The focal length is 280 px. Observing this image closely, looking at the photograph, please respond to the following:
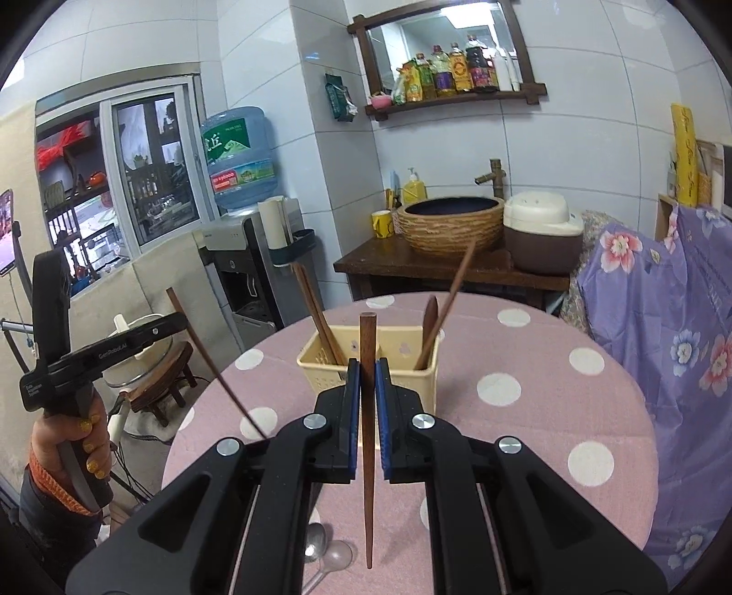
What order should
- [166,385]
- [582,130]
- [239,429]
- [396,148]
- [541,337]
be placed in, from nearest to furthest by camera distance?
[239,429] < [541,337] < [166,385] < [582,130] < [396,148]

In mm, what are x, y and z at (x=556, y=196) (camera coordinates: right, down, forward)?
(571, -299, 669)

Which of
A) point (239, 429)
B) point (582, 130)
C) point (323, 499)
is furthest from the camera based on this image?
point (582, 130)

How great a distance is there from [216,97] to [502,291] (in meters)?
1.44

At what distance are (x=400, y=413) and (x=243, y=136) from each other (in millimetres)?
1035

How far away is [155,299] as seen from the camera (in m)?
0.87

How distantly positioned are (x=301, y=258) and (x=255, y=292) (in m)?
0.22

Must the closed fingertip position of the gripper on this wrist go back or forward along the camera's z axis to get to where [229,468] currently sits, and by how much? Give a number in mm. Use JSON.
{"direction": "back", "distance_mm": 75}

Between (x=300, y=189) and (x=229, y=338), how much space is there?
747mm

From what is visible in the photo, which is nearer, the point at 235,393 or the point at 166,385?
the point at 235,393

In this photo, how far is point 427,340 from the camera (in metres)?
0.28

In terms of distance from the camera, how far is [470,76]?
29.51 inches

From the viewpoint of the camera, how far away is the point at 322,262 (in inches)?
45.00

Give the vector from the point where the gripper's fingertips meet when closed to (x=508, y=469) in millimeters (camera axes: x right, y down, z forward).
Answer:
(35, 7, -75)

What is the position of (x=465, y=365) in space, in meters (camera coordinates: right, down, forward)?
(0.165, 0.117, 0.442)

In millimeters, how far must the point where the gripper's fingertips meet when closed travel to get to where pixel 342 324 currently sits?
505

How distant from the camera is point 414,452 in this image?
2.71 inches

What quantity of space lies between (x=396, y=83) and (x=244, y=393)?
118.8 cm

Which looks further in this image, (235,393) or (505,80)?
(505,80)

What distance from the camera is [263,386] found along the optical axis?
1.588 ft

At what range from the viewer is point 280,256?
36.39 inches

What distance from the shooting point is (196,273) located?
102.6cm

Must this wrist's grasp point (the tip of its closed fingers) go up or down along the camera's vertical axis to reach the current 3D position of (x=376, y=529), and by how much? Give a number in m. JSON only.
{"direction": "down", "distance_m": 0.220}

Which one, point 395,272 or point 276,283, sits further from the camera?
point 276,283

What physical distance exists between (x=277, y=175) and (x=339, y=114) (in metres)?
0.35

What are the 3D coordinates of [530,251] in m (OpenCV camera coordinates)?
(0.415, -0.111, 0.621)

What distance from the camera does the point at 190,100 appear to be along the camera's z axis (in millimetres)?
829
